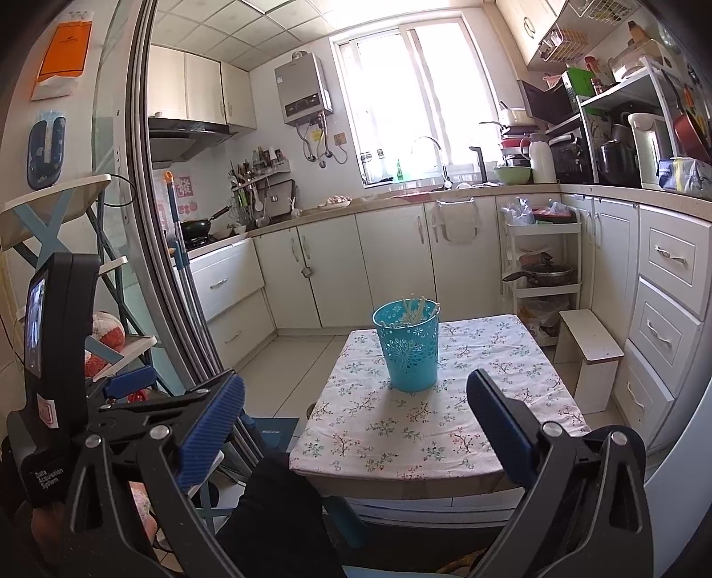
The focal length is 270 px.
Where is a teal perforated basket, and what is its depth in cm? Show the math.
Pixel: (409, 348)
Endpoints: (381, 347), (438, 346)
Span in the image = √((438 - 381)² + (347 - 346)²) = 57 px
True span ≈ 10.8 cm
Depth = focal length · true span / span in the image = 270 · 10.8 / 57 = 51.2 cm
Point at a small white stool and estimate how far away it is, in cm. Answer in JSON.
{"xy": [584, 340], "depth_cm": 70.8}
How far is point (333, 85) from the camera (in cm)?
158.6
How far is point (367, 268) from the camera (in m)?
1.505
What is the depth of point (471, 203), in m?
1.089
